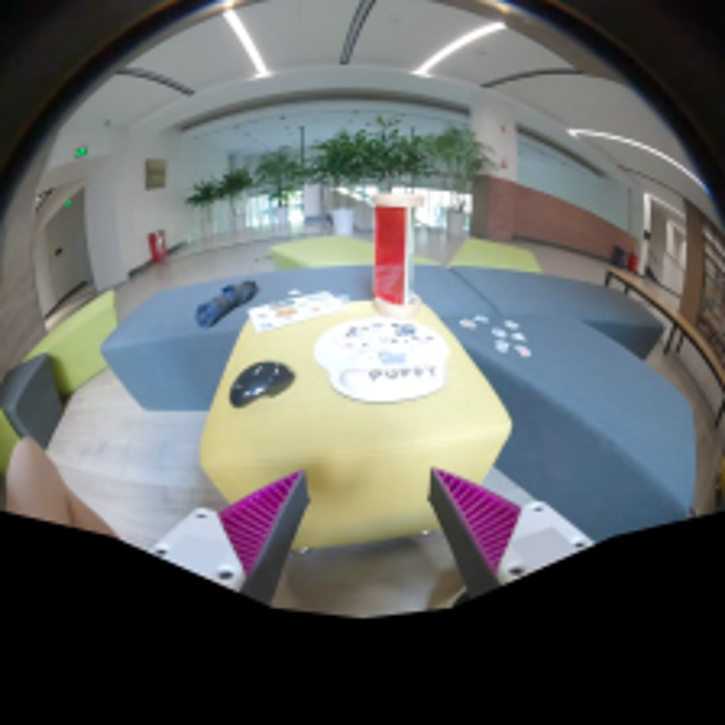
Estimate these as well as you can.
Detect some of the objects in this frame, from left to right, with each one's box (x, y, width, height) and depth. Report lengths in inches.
blue upholstered bench: [100, 265, 272, 146], 28.6 in
red fire extinguisher: [149, 230, 19, 32], 147.9 in
green potted plant: [188, 178, 32, 62], 186.7 in
dark blue folded umbrella: [197, 282, 62, 45], 29.3 in
yellow ottoman: [201, 301, 310, 246], 12.8 in
green potted plant: [220, 168, 36, 62], 188.3 in
black computer mouse: [230, 362, 65, 46], 14.7 in
green potted plant: [256, 149, 48, 74], 191.0 in
green potted plant: [307, 129, 62, 107], 124.4 in
white round puppy board: [314, 317, 136, 84], 17.8 in
green potted plant: [369, 117, 61, 74], 129.1 in
red and white cylinder: [372, 194, 52, 123], 20.5 in
green potted plant: [430, 126, 65, 110], 128.1 in

